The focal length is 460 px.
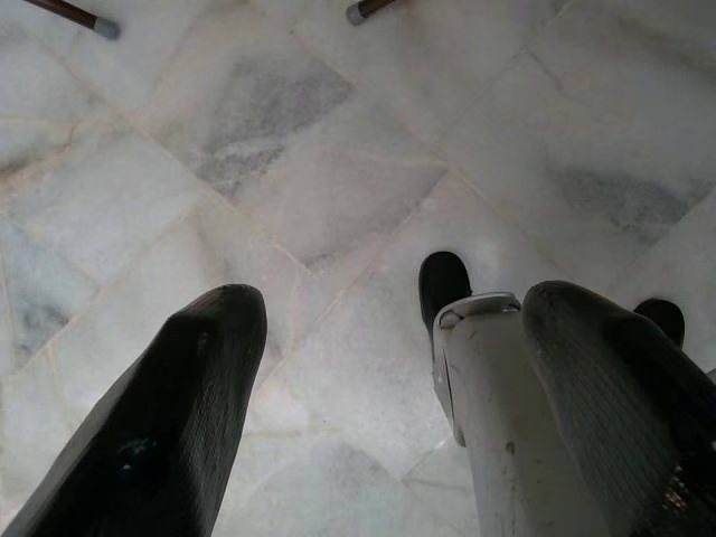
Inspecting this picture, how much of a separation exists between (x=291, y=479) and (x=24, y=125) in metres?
0.685

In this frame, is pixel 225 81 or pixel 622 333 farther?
pixel 225 81

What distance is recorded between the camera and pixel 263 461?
681mm

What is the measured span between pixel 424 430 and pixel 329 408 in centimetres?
14.2

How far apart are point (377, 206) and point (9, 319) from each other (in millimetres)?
605

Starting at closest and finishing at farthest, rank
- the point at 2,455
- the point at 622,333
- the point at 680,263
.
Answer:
the point at 622,333, the point at 680,263, the point at 2,455

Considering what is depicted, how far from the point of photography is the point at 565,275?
0.645 m

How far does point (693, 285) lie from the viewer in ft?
2.069

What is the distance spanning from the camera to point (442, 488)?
2.171 feet

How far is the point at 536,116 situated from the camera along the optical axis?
2.113 ft

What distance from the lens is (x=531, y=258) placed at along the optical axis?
0.646 m

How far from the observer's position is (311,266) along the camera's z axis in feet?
2.200

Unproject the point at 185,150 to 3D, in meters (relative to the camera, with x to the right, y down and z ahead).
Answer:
(-0.268, -0.178, 0.685)

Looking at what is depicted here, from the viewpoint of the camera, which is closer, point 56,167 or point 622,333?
point 622,333

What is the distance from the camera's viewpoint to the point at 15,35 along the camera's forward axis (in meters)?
0.706

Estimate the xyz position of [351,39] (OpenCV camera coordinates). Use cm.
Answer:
(-1.6, -33.4, 66.2)

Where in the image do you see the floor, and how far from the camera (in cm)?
[281,168], 67.3 cm
